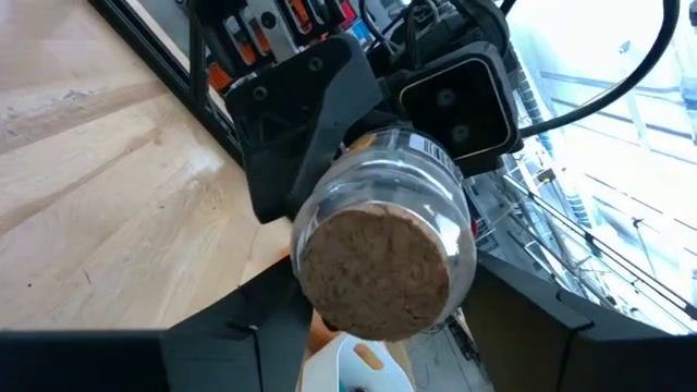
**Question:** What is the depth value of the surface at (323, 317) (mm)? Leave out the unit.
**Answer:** 80

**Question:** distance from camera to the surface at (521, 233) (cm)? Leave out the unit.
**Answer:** 505.3

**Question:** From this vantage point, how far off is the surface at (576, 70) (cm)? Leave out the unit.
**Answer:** 380.1

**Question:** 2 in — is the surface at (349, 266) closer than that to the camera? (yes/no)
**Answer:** no

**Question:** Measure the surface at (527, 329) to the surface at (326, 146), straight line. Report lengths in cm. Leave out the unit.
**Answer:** 7.5

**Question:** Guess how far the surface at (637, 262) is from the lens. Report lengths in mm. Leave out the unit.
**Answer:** 4155

